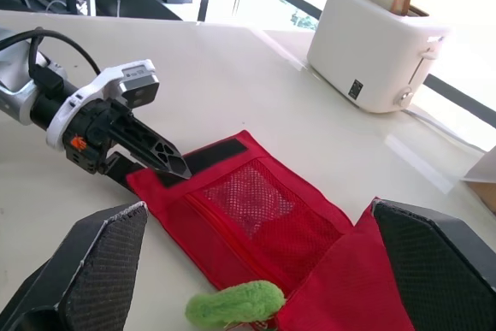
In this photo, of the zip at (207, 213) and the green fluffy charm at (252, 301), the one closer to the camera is the green fluffy charm.
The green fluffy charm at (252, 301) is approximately 1.0 inches in width.
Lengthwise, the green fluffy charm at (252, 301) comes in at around 2.9 inches.
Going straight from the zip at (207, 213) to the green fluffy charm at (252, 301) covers 4.4 inches.
